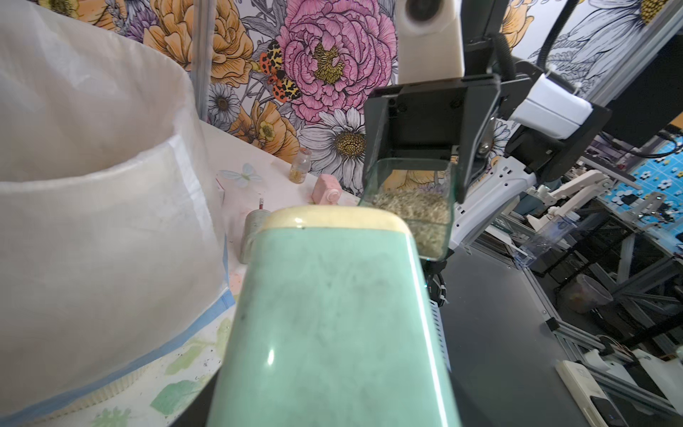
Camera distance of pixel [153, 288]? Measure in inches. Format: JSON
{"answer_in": 7.4}
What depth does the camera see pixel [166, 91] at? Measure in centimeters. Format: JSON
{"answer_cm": 25.7}
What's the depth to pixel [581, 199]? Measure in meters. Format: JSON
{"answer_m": 1.082}
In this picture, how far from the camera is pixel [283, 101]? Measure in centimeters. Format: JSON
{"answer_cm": 76.6}
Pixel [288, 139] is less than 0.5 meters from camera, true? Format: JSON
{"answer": false}
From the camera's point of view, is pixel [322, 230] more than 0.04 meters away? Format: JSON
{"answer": true}
